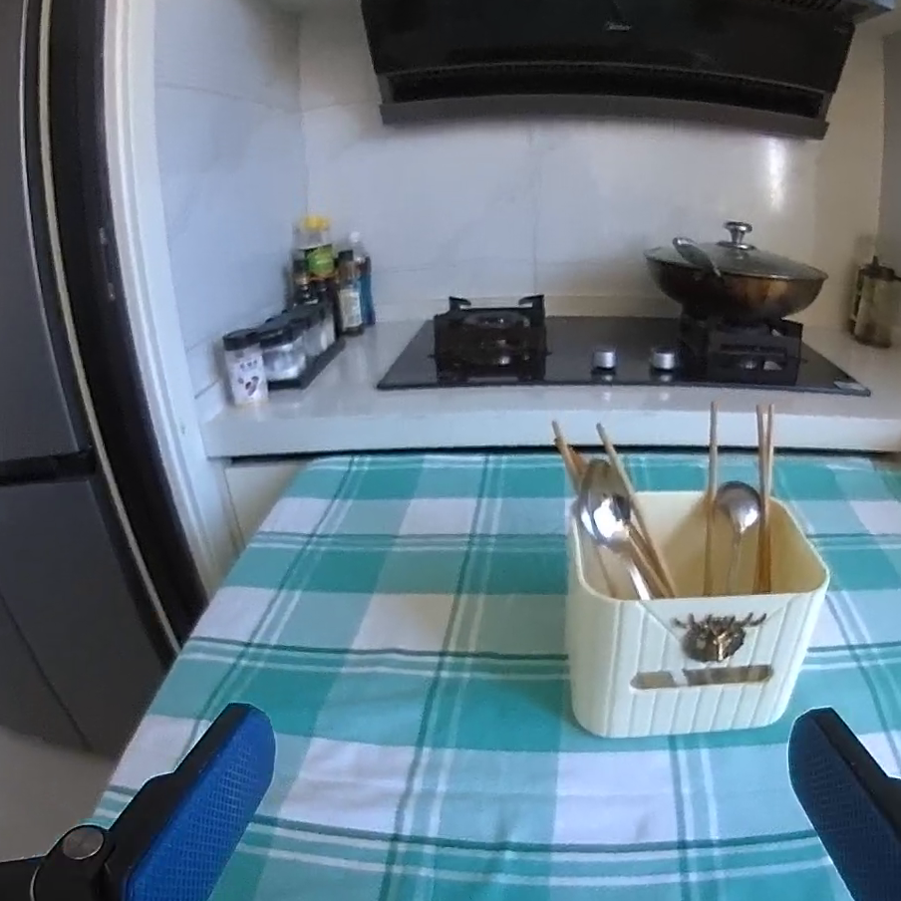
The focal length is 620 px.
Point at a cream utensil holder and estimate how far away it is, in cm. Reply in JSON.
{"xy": [696, 634], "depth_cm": 35.5}
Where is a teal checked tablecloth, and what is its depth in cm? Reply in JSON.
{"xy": [433, 873], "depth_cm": 32.5}
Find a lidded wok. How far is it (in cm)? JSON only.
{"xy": [734, 276], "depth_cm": 83.1}
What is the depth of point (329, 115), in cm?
101.6
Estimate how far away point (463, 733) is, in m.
0.42
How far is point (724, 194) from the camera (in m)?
1.11
